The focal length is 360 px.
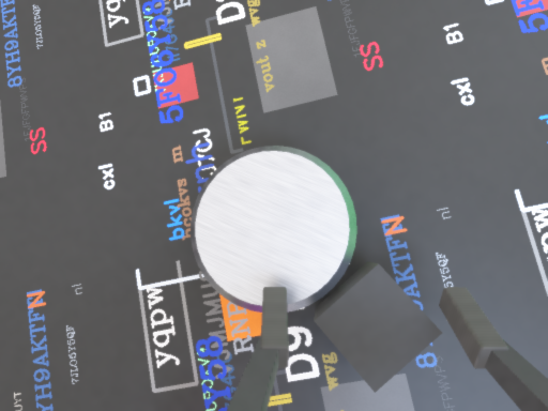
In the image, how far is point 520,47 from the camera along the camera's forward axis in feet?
0.678

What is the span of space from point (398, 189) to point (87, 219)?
0.193 meters

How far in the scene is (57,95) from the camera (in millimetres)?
242

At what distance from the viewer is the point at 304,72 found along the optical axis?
0.727 ft

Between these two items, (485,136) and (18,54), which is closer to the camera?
(485,136)

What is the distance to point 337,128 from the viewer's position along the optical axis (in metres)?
0.214

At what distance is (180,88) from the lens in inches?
9.09

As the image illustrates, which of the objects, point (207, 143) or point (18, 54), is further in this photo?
point (18, 54)

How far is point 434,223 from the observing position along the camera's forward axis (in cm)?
20.0

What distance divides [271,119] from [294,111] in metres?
0.015

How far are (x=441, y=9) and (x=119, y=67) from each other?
20.8 centimetres

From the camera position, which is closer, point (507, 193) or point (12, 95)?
point (507, 193)

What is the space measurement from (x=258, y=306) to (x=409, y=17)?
0.193 m

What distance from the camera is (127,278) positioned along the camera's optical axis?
0.218m

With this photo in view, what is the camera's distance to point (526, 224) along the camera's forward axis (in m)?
0.194

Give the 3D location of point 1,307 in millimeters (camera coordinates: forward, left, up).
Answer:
(226, 173, -65)

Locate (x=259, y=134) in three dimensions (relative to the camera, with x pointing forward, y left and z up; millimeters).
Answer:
(220, 9, 44)

